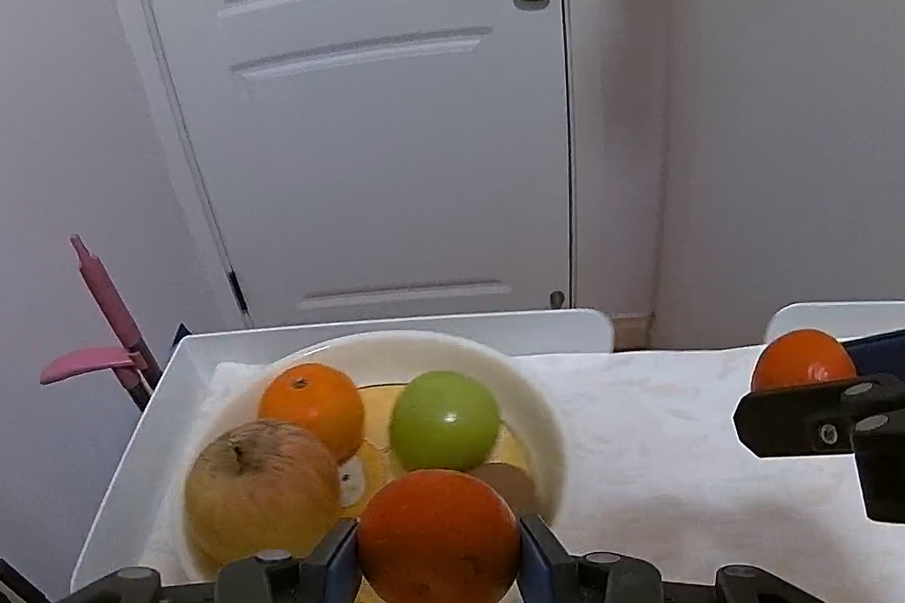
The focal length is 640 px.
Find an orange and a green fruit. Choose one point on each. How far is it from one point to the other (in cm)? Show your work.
Orange: pixel (314, 396), depth ≈ 31.9 cm
Green fruit: pixel (446, 419), depth ≈ 29.6 cm
Difference in the image plane ≈ 6.8 cm
Depth difference = 31.9 − 29.6 = 2.3 cm
Total distance = √(difference in the image plane² + depth difference²) = √(6.8² + 2.3²) = 7.2 cm
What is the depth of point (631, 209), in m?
1.24
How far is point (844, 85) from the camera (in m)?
0.46
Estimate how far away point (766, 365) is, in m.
0.17
